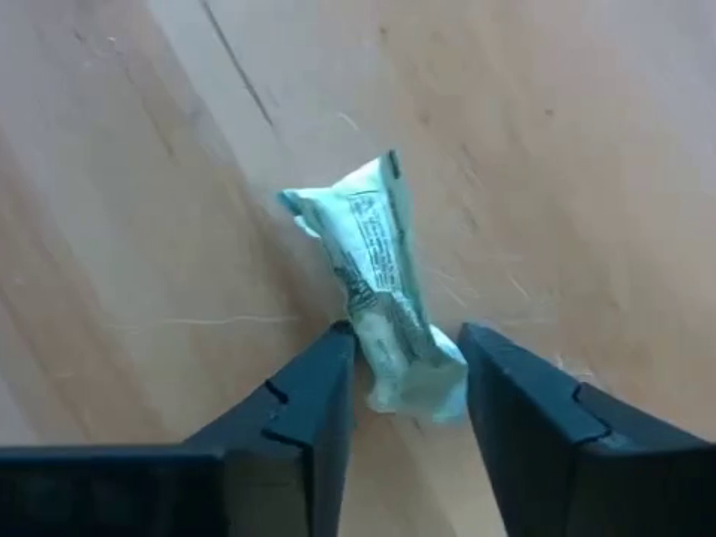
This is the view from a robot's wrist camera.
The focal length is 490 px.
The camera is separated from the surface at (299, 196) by 8 cm.
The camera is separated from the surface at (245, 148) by 9 cm.
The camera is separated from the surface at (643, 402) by 9 cm.
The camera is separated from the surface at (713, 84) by 9 cm.
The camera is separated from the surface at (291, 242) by 9 cm.
